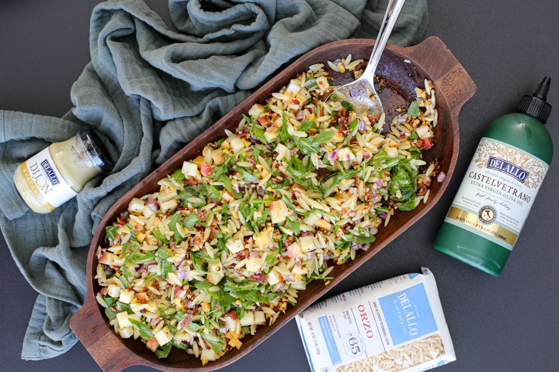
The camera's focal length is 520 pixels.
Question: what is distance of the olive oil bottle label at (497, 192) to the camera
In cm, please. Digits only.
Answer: 52.5

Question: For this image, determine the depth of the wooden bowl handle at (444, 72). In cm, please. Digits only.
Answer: 49.6

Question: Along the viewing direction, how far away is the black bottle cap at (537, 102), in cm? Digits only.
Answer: 52.5

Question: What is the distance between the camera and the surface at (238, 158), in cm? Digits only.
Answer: 50.4

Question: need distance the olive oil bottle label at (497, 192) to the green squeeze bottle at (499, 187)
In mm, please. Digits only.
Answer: 5

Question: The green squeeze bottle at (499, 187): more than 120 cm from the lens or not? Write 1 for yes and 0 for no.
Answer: 0

